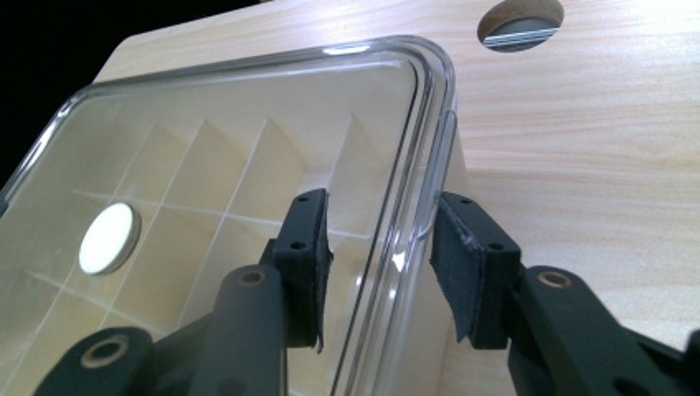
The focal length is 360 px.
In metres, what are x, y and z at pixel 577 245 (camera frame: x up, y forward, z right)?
(-0.021, 0.158, 0.101)

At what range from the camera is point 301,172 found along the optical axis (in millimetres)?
235

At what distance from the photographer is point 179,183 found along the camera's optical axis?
220mm

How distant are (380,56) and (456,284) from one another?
10.5cm

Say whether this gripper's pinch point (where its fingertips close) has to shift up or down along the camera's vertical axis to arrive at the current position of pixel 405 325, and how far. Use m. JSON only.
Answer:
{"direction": "down", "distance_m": 0.029}

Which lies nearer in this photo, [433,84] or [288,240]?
[288,240]

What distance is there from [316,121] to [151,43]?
1.318 feet

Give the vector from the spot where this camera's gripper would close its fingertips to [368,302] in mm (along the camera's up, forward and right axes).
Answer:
(-24, -9, -3)

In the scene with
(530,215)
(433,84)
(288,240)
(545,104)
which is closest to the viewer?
(288,240)

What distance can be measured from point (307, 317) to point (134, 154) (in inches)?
10.22

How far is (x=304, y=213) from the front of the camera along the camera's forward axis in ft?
0.29

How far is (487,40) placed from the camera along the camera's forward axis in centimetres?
23.7

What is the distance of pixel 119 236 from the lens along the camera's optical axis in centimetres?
22.8

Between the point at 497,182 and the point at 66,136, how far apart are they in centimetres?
29.7

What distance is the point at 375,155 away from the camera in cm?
19.7

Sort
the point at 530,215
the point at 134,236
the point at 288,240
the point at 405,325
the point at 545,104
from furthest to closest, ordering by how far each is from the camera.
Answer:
the point at 134,236 > the point at 545,104 > the point at 530,215 > the point at 405,325 > the point at 288,240

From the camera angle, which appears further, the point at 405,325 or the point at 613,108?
the point at 613,108

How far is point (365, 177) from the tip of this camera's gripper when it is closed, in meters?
0.08

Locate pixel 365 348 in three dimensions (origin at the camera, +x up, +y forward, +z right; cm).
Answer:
(-4.1, 9.7, 0.4)

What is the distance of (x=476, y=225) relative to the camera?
0.08 metres

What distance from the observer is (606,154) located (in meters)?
0.17

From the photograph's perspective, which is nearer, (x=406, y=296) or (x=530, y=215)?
(x=406, y=296)

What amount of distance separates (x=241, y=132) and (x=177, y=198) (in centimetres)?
5.7

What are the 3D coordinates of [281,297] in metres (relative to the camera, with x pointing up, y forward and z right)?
(-0.018, 0.065, -0.012)

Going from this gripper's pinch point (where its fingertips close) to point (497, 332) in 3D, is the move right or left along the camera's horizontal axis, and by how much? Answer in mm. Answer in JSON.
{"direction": "right", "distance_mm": 23}

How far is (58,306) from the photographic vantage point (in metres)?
0.22
